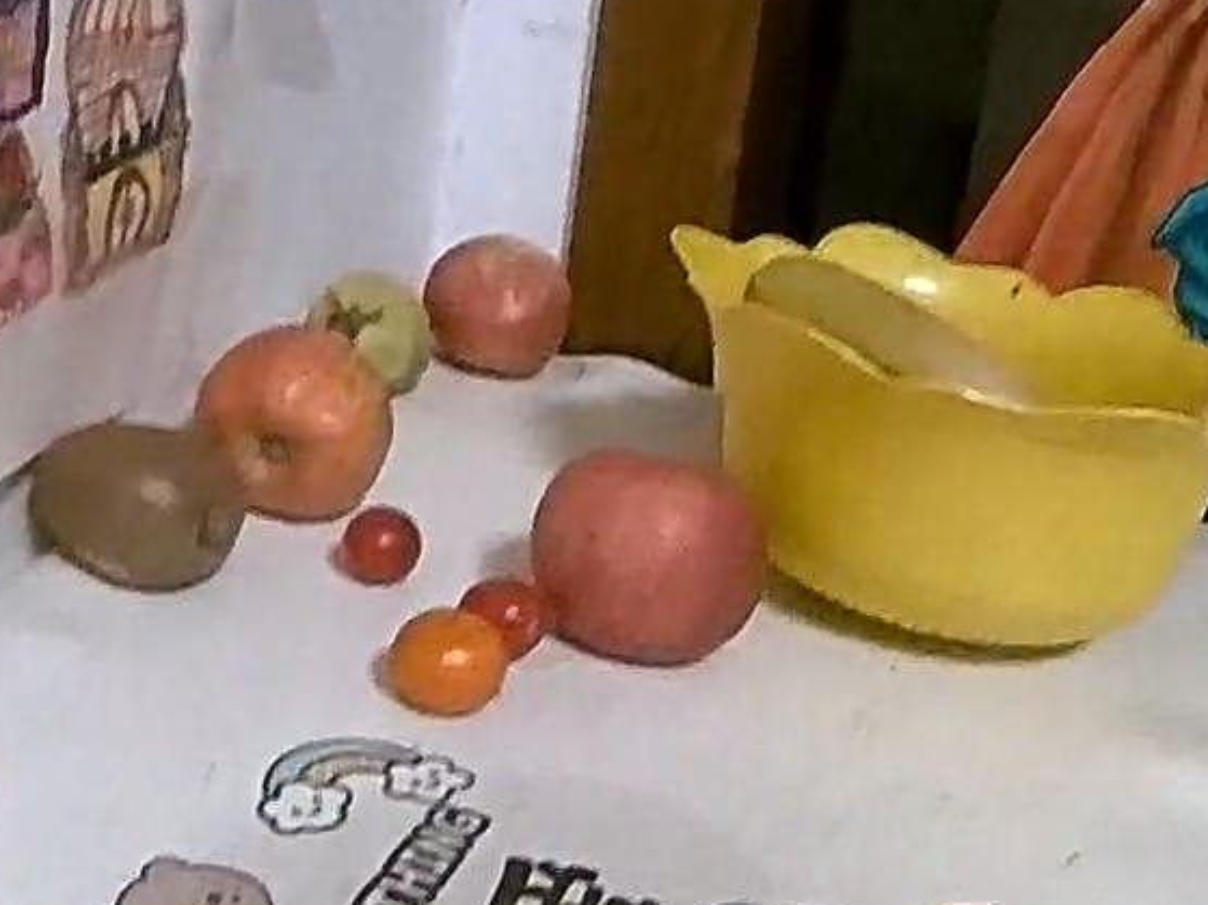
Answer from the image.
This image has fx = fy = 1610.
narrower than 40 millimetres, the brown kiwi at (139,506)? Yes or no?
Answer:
no
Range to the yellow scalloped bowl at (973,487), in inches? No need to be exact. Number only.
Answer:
18
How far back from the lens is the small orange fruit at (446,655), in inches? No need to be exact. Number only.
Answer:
17
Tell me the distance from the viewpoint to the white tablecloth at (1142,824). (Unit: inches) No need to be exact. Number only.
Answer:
16
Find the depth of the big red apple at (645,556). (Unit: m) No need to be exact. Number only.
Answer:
0.46
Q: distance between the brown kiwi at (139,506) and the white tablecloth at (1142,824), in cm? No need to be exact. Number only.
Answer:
30
